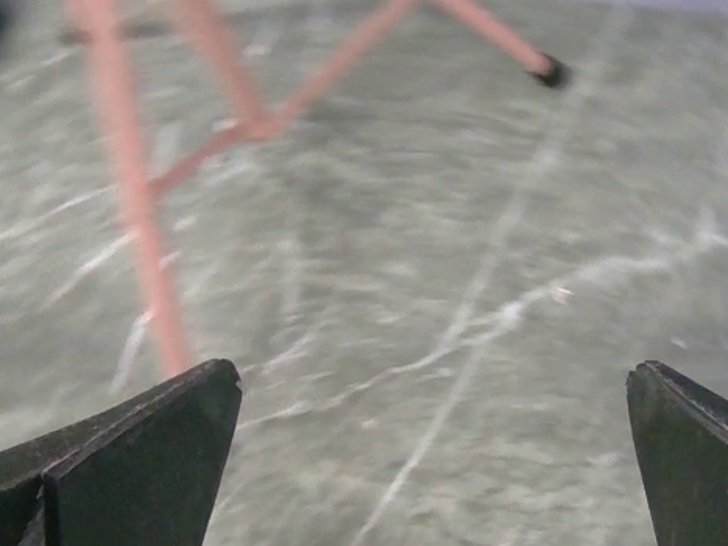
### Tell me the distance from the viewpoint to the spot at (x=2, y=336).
The depth is 472 millimetres.

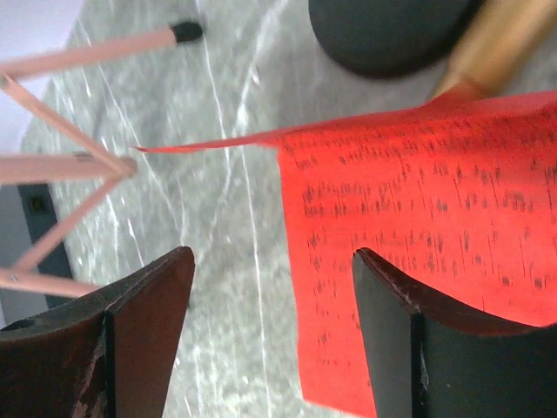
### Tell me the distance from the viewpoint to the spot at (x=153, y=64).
The depth is 391 millimetres.

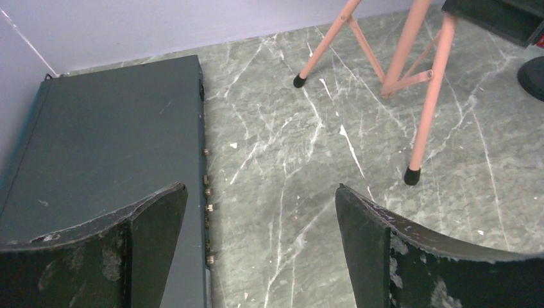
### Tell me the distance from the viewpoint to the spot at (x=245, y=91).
The depth is 513 millimetres.

